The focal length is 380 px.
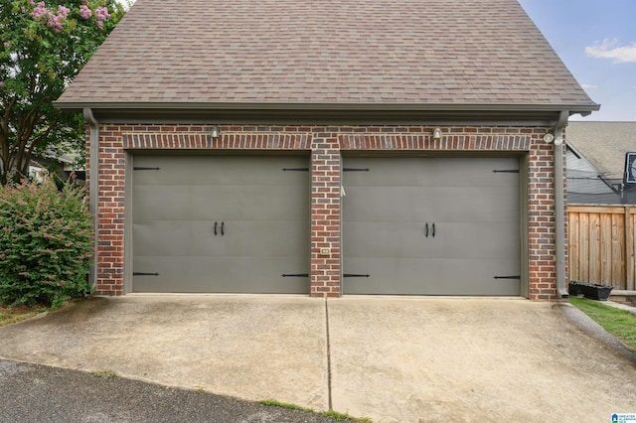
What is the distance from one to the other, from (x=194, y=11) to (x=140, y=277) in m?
4.92

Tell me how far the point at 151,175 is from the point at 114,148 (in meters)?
0.60

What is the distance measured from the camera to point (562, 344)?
381 cm

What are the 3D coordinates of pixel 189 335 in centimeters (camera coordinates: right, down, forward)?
(-131, 126, 386)

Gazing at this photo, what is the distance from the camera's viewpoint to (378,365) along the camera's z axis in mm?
3236

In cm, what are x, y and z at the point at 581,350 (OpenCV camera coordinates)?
(256, 135, 368)

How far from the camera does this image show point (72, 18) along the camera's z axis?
802 centimetres

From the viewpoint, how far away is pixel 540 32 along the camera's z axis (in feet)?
21.4

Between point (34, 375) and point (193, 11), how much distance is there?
644 cm

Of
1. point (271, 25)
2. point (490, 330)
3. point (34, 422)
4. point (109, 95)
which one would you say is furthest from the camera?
point (271, 25)

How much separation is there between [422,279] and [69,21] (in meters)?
8.44

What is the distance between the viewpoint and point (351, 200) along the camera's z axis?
5.56m

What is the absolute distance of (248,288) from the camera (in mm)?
5500

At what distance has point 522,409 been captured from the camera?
2621mm

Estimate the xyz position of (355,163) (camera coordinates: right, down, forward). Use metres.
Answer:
(0.55, -0.71, 5.57)

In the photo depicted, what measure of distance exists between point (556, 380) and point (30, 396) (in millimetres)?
3969

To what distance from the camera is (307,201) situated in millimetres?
5555

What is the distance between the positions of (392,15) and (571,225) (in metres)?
4.94

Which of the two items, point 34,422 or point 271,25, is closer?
point 34,422

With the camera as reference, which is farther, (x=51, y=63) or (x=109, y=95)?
(x=51, y=63)

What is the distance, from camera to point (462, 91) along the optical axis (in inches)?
212

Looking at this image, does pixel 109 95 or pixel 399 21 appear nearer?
pixel 109 95

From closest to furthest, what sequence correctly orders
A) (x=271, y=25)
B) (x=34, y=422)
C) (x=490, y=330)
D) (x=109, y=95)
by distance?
(x=34, y=422), (x=490, y=330), (x=109, y=95), (x=271, y=25)
